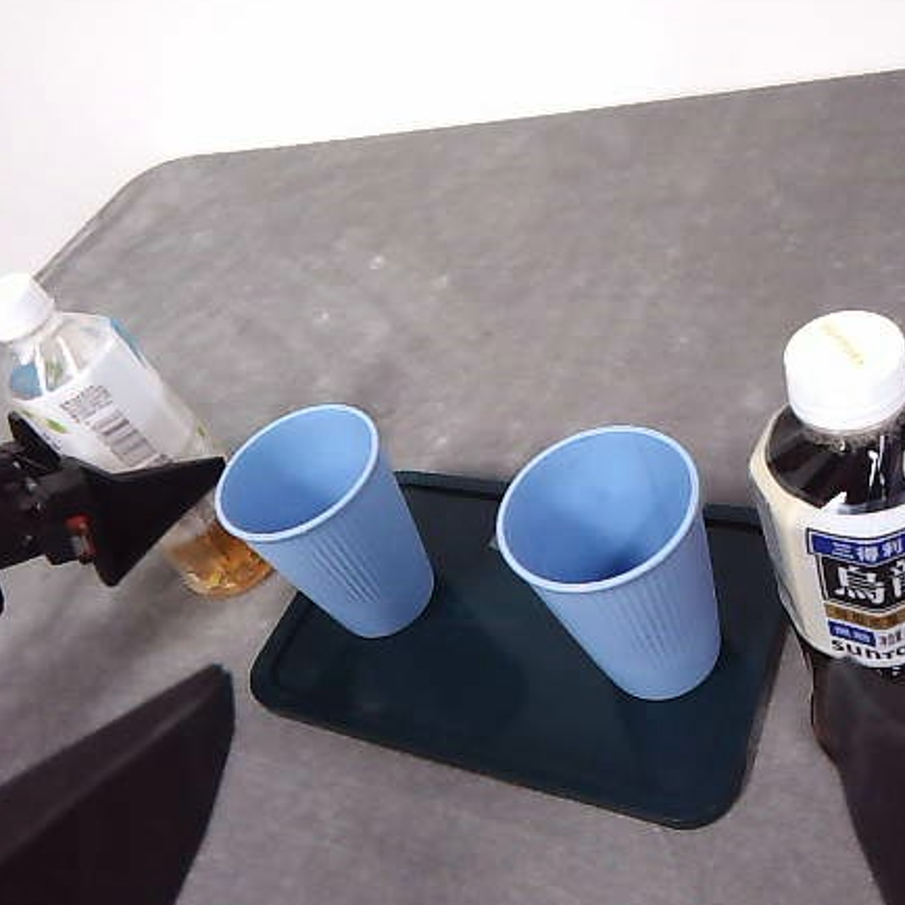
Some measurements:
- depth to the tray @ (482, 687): 45cm
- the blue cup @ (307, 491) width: 7cm
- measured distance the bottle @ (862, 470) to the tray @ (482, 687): 25cm
